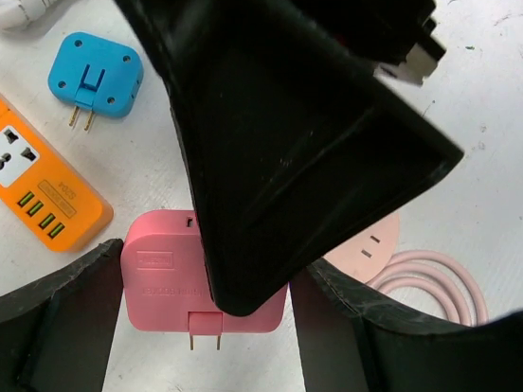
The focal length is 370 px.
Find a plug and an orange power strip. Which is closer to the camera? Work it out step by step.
Plug: pixel (96, 77), depth ≈ 28.8 cm
Orange power strip: pixel (55, 203), depth ≈ 26.1 cm
Compare the depths: 26.1 < 28.8
Closer to the camera: orange power strip
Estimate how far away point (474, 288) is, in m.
0.30
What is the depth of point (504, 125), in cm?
31.9
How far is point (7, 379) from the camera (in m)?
0.07
